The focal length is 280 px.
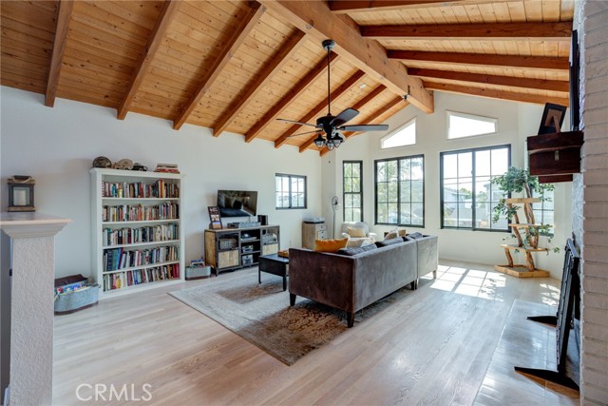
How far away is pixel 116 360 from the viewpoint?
2.46 m

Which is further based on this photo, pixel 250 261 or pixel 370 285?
pixel 250 261

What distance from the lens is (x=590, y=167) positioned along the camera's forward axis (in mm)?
1645

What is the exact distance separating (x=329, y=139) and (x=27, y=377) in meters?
3.36

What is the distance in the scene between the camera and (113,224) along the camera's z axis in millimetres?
4457

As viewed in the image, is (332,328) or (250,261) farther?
(250,261)

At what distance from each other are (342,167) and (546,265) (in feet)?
15.6

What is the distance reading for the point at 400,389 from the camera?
2.07 m

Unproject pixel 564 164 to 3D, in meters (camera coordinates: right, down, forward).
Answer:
(1.81, -0.27, 1.93)

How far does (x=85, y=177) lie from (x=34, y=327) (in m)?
3.61

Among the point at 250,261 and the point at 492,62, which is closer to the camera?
the point at 492,62

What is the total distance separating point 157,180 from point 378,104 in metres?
4.97

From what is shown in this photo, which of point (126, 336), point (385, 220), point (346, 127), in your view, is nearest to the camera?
point (126, 336)

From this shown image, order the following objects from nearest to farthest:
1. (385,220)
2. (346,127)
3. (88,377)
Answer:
1. (88,377)
2. (346,127)
3. (385,220)

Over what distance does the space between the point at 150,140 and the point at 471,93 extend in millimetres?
5960

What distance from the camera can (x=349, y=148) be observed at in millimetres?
7617

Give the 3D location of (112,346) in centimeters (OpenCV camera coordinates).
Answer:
(-185, 138, 269)

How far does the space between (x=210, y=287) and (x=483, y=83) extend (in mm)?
5533

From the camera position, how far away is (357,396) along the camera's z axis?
1992 mm

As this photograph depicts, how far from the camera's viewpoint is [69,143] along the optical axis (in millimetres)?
4055

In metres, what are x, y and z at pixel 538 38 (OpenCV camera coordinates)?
(2.55, -1.79, 3.04)

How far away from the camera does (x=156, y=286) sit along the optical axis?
4.53m

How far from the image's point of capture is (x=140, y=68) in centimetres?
362
